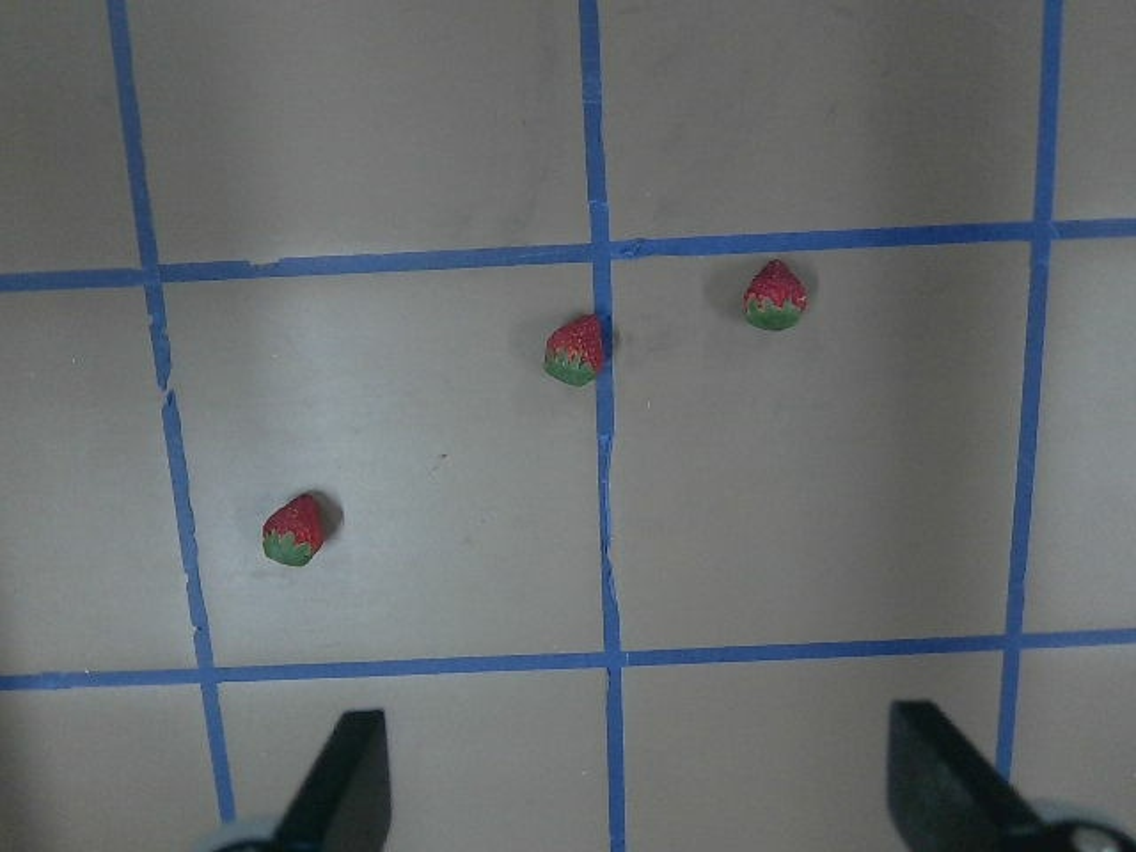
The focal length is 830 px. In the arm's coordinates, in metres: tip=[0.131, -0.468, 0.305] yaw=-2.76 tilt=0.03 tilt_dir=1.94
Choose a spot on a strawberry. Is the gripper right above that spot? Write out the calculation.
Strawberry: at (293, 533)
Spot straight below the gripper: (597, 455)
Gap right in the picture: about -0.165 m
Gap up in the picture: about -0.035 m
Picture right, in the arm's axes = (cos(yaw), sin(yaw)) = (cos(-2.76), sin(-2.76)) = (-0.928, -0.372)
Picture up, in the arm's axes = (-sin(yaw), cos(yaw)) = (0.372, -0.928)
Move = gap right * picture right + gap up * picture up = -0.165 * (-0.928, -0.372) + (-0.035) * (0.372, -0.928) = (0.140, 0.094) m
Target = tip + move = (0.131, -0.468) + (0.140, 0.094) = (0.271, -0.374) m
Length of the move = sqrt(0.140^2 + 0.094^2) = 0.169 m
Lined up (within 0.02 m)? 0.169 >= 0.02, so no
